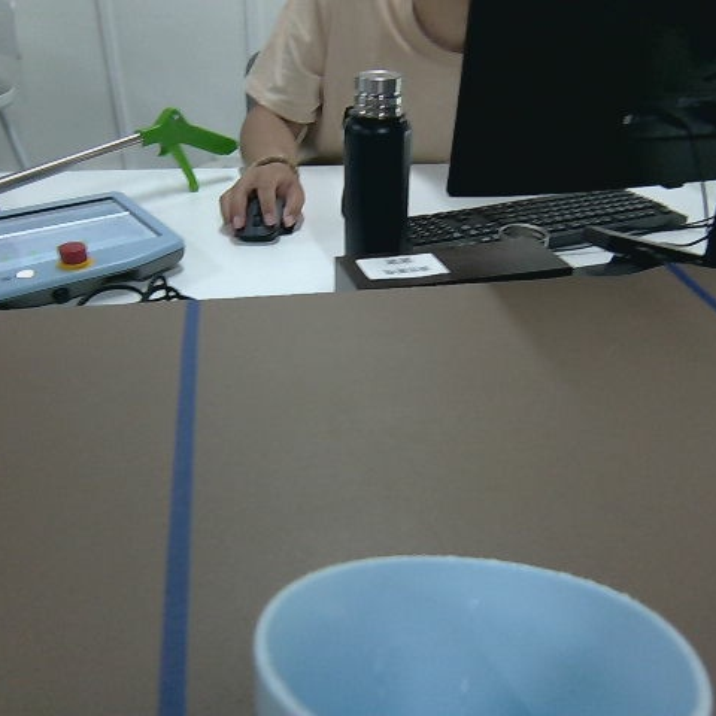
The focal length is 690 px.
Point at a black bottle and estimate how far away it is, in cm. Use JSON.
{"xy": [378, 134], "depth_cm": 62.0}
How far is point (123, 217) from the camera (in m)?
0.851
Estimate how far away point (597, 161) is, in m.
0.695
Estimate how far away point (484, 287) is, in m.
0.591
